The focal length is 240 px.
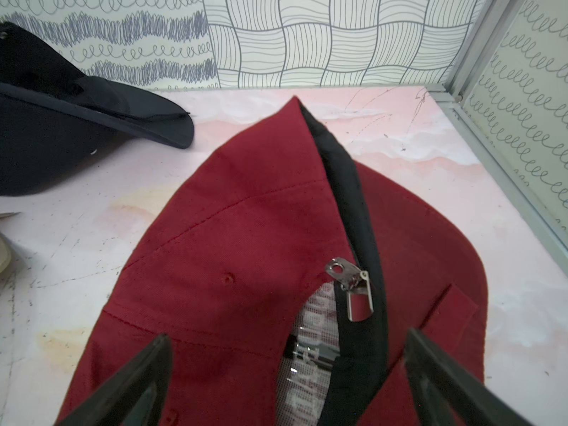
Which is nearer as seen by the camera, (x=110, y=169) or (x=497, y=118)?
(x=110, y=169)

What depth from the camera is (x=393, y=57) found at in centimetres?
37.4

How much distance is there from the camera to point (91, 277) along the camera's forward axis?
0.624ft

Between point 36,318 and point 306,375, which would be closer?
point 306,375

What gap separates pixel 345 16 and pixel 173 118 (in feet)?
0.887

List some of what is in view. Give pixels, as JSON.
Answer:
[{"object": "red cloth baseball cap", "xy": [235, 240]}]

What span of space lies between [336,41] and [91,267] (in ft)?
1.309

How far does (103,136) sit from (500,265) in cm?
38.3

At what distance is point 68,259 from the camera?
7.85 inches

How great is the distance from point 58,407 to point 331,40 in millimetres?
454

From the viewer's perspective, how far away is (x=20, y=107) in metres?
0.180

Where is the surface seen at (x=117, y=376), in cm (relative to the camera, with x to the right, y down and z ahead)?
(-4.9, 4.5, 7.1)

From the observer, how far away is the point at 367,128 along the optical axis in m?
0.306

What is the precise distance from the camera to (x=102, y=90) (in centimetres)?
28.7

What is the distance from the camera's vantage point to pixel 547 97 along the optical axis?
0.285m

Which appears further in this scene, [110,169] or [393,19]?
[393,19]

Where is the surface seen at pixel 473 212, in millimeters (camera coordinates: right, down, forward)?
(182, 0, 228)

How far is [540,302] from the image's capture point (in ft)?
0.592
